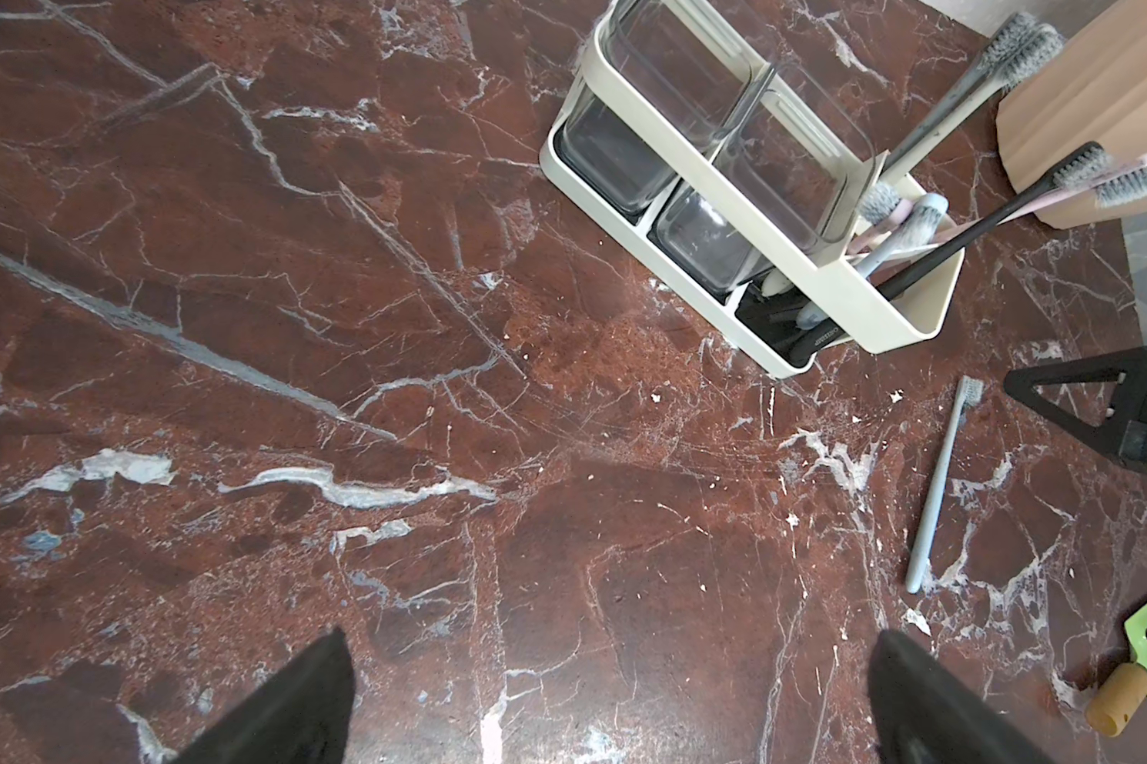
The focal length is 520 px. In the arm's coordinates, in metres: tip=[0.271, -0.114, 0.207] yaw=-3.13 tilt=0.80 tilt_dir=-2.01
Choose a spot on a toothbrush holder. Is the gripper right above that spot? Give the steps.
Toothbrush holder: at (883, 306)
Going straight down, the gripper lands at: (457, 555)
Offset right in the picture ≈ 0.191 m
Offset up in the picture ≈ 0.116 m
Picture right, in the arm's axes = (cos(yaw), sin(yaw)) = (cos(-3.13), sin(-3.13)) = (-1.000, -0.012)
Picture up, in the arm's axes = (-sin(yaw), cos(yaw)) = (0.012, -1.000)
Move = offset right · picture right + offset up · picture up = 0.191 · (-1.000, -0.012) + 0.116 · (0.012, -1.000) = (-0.190, -0.118) m
Goal = tip + move = (0.271, -0.114) + (-0.190, -0.118) = (0.081, -0.232) m
Distance to move = √((-0.190)² + (-0.118)²) = 0.224 m
Lined up (within 0.02 m)? 0.224 ≥ 0.02, so no
